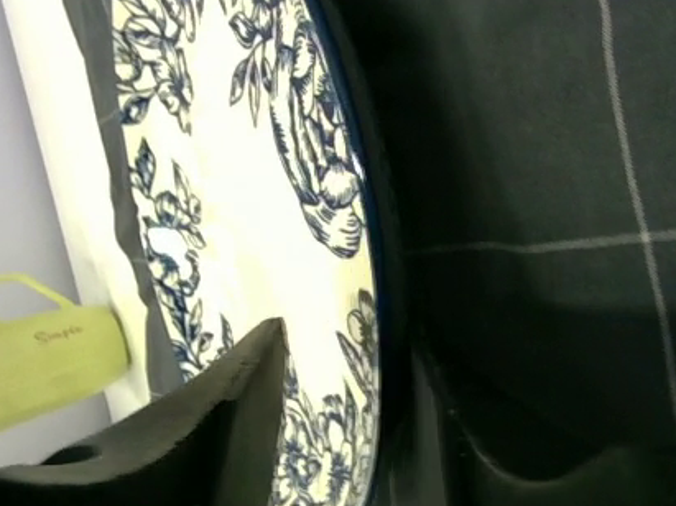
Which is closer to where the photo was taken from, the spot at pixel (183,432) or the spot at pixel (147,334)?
That would be the spot at pixel (183,432).
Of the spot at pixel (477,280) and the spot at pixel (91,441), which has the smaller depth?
That's the spot at pixel (91,441).
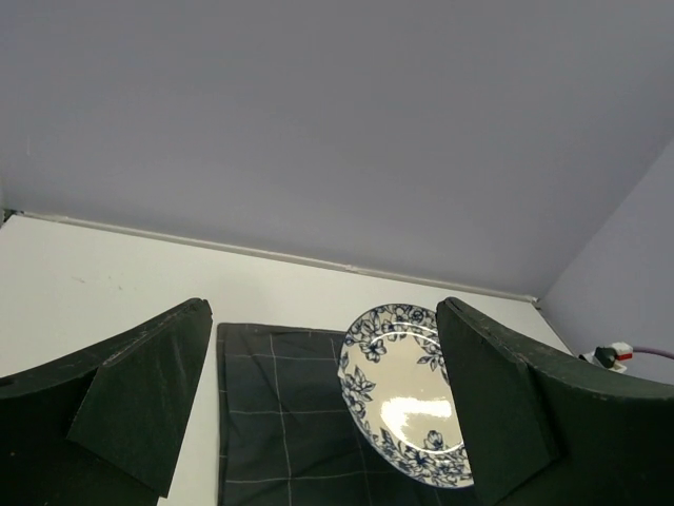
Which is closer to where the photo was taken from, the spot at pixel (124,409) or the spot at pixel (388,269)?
That would be the spot at pixel (124,409).
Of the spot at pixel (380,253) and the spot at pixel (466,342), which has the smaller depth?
That's the spot at pixel (466,342).
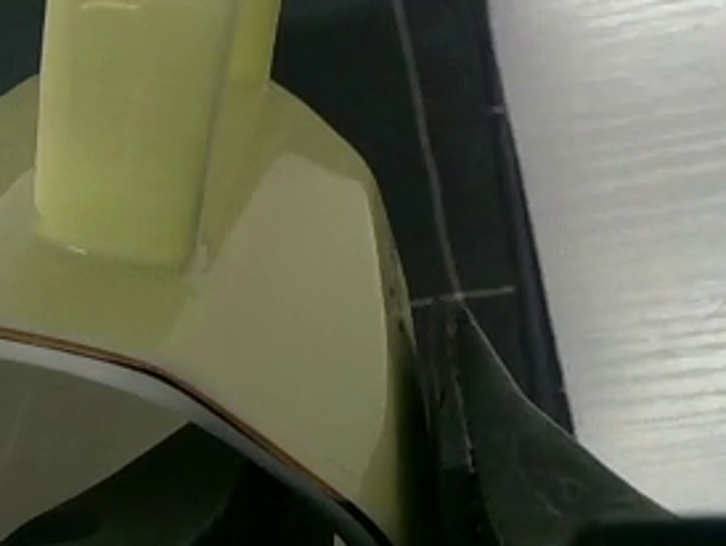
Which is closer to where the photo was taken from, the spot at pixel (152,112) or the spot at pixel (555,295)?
That would be the spot at pixel (152,112).
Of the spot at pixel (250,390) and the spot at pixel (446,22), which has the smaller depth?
That's the spot at pixel (250,390).
